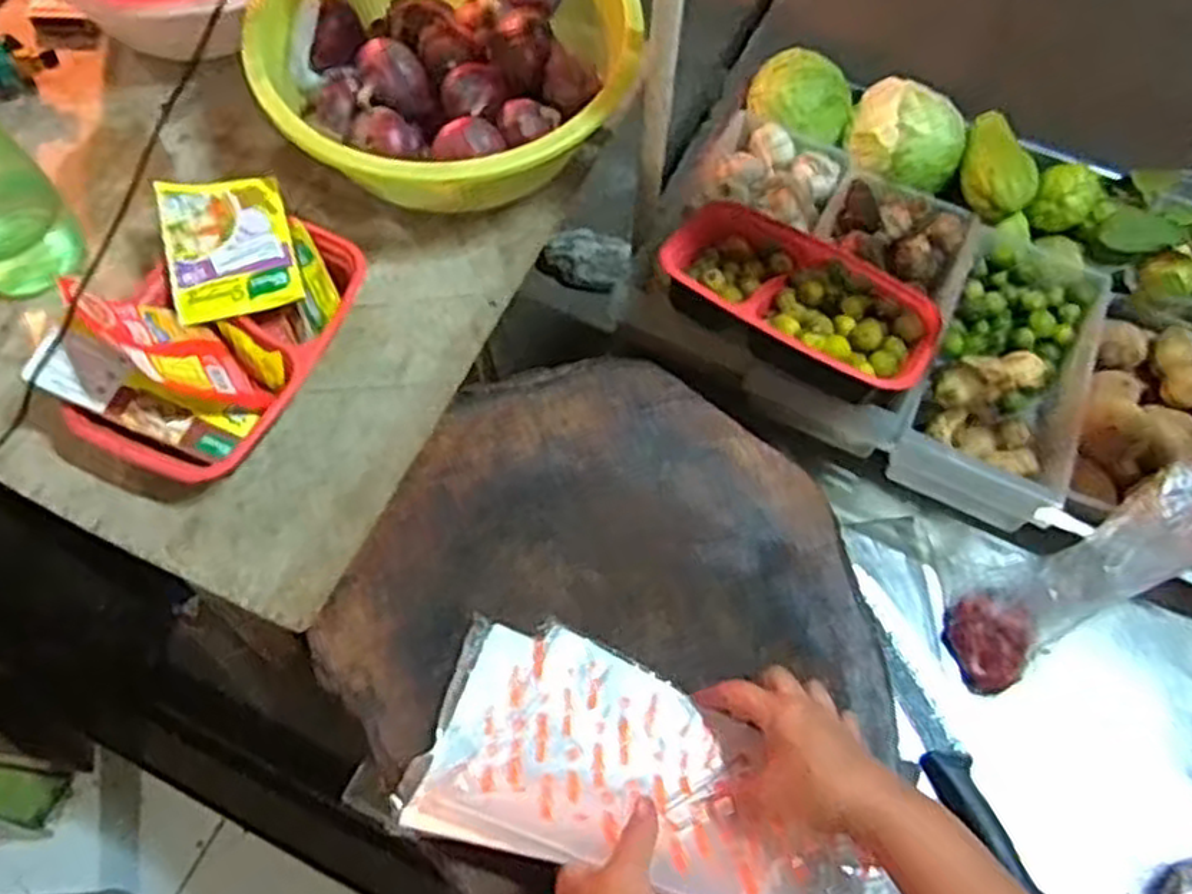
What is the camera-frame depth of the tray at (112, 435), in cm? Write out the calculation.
Edges: (310, 222), (100, 451)
Physical span parallel to the image plane ~ 22.2 cm
Span in the image = sqrt((310 - 100)**2 + (451 - 222)**2) = 311 px
Focal length ~ 960 px
Distance = focal length * physical span / span in the image = 960 * 22.2 / 311 = 68.5 cm
